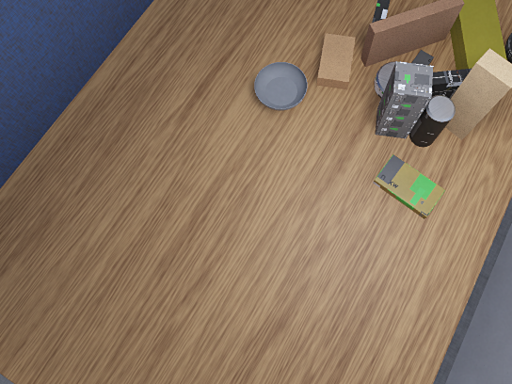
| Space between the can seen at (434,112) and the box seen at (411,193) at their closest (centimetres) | 5 centimetres |
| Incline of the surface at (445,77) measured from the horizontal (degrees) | 1° |
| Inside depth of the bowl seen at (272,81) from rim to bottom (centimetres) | 3 centimetres |
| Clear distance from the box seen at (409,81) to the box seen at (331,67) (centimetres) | 8 centimetres |
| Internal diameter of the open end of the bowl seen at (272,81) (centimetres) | 11 centimetres |
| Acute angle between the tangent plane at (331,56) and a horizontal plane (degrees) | 0° |
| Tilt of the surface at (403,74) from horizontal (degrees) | 0° |
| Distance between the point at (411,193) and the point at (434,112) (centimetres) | 17 centimetres |
